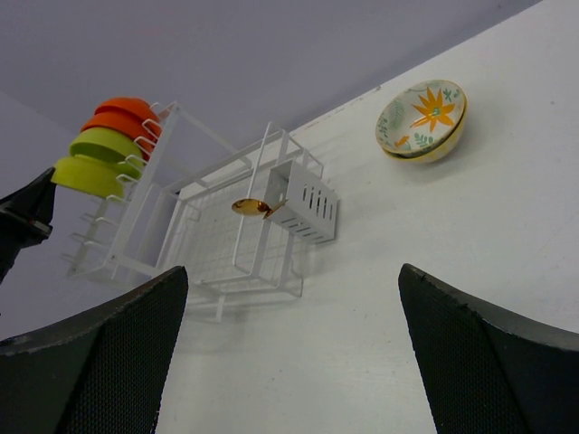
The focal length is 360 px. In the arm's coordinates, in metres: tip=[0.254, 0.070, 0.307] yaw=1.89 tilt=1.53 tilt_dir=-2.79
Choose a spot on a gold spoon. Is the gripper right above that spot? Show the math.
Gold spoon: pixel (248, 207)
Spot straight below the gripper: (504, 386)
Gap right in the image ≈ -0.184 m
Gap up in the image ≈ 0.206 m
Image right, in the arm's axes = (cos(yaw), sin(yaw)) = (cos(1.89), sin(1.89)) = (-0.314, 0.949)
Image up, in the arm's axes = (-sin(yaw), cos(yaw)) = (-0.949, -0.314)
Move = gap right × image right + gap up × image up = -0.184 × (-0.314, 0.949) + 0.206 × (-0.949, -0.314) = (-0.138, -0.239) m
Goal = tip + move = (0.254, 0.070) + (-0.138, -0.239) = (0.116, -0.169) m
Length of the move = √((-0.138)² + (-0.239)²) = 0.276 m
Lined up (within 0.02 m)? 0.276 ≥ 0.02, so no
